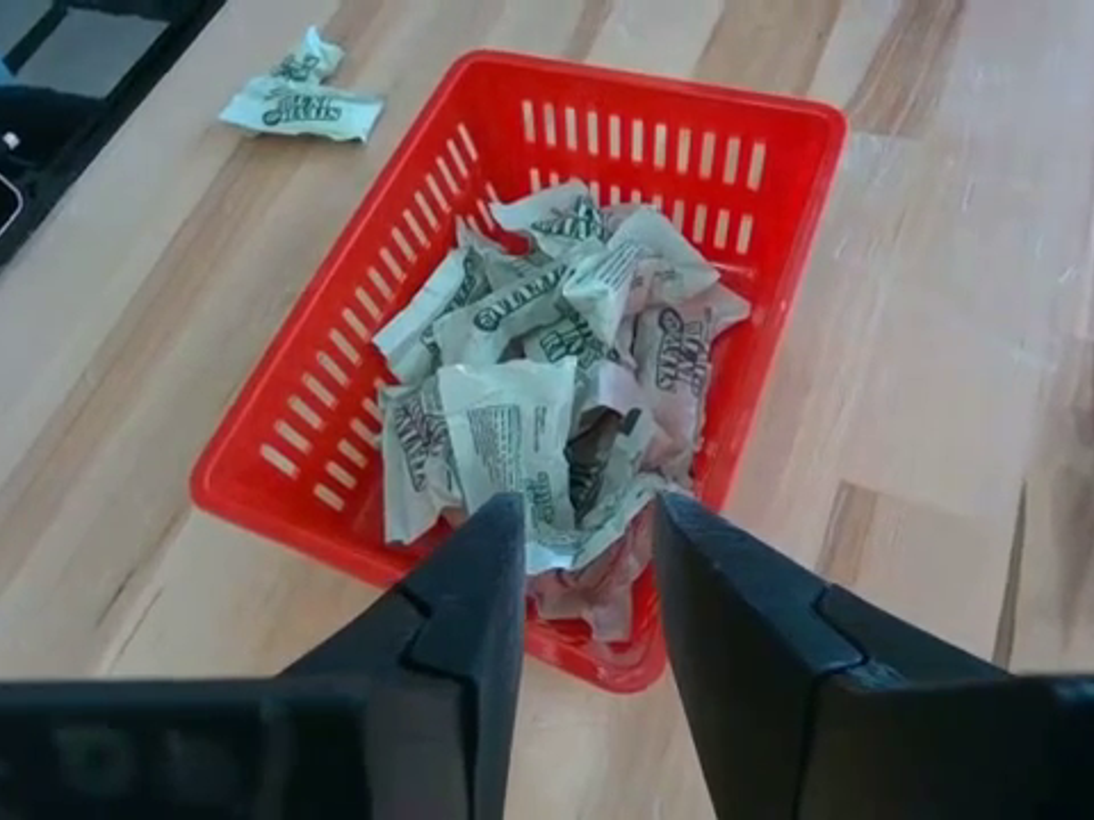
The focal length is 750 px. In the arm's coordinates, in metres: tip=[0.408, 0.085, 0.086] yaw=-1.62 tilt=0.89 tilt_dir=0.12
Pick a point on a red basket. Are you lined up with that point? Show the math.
Red basket: at (712, 151)
Where the gripper would land if lowered vertically: (650, 658)
Error right in the picture ≈ 0.030 m
Error up in the picture ≈ 0.131 m
Picture right, in the arm's axes = (cos(yaw), sin(yaw)) = (cos(-1.62), sin(-1.62)) = (-0.049, -0.999)
Picture up, in the arm's axes = (-sin(yaw), cos(yaw)) = (0.999, -0.049)
Move = error right × picture right + error up × picture up = 0.030 × (-0.049, -0.999) + 0.131 × (0.999, -0.049) = (0.129, -0.036) m
Target = tip + move = (0.408, 0.085) + (0.129, -0.036) = (0.537, 0.049) m
Distance to move = √(0.129² + (-0.036)²) = 0.134 m
Lined up (within 0.02 m)? 0.134 ≥ 0.02, so no
